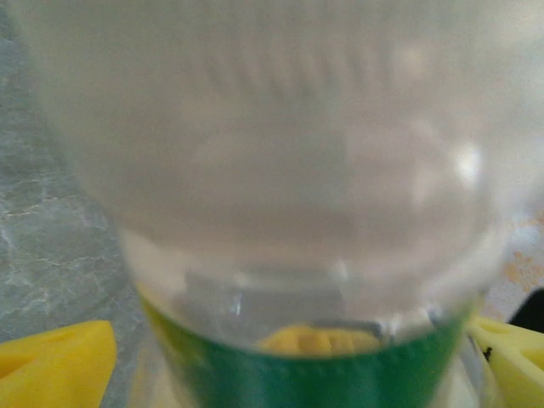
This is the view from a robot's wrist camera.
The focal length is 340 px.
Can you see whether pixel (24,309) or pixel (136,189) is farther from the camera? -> pixel (136,189)
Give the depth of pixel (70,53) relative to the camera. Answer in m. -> 0.25
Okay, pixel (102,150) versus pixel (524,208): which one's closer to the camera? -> pixel (102,150)
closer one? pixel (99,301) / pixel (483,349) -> pixel (483,349)
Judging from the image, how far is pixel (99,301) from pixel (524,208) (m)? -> 0.57
